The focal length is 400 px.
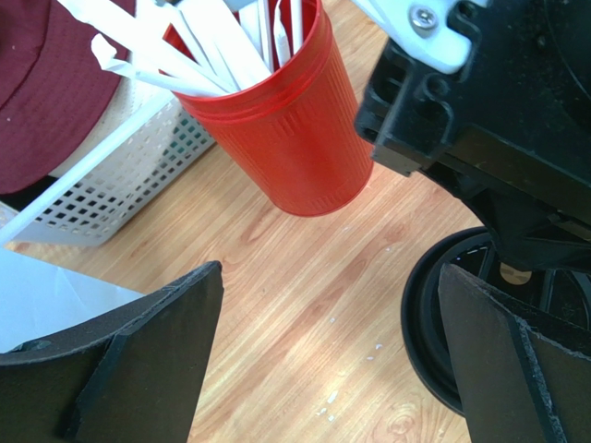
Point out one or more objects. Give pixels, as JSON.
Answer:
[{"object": "lid", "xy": [436, 314]}]

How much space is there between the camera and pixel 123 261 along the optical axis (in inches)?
15.84

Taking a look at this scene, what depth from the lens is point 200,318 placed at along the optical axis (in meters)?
0.127

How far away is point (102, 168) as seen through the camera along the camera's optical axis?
33.3 cm

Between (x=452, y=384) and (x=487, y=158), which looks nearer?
(x=487, y=158)

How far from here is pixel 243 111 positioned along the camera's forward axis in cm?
22.4

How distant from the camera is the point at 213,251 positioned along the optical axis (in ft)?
1.208

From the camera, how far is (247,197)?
37.9 centimetres

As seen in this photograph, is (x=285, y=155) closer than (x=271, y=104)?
No

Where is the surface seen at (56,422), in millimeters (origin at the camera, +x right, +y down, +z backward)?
(-36, 31, -64)

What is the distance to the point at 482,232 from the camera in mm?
180

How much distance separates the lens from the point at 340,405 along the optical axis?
0.275 meters

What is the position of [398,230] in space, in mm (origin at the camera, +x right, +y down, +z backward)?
(82, 7, -311)

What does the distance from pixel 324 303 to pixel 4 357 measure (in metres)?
0.255

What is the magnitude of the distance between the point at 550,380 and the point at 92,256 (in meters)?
0.431

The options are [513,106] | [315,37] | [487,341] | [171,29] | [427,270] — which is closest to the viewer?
[513,106]

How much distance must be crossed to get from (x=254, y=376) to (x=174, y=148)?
0.213 meters

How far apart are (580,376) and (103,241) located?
1.400 feet
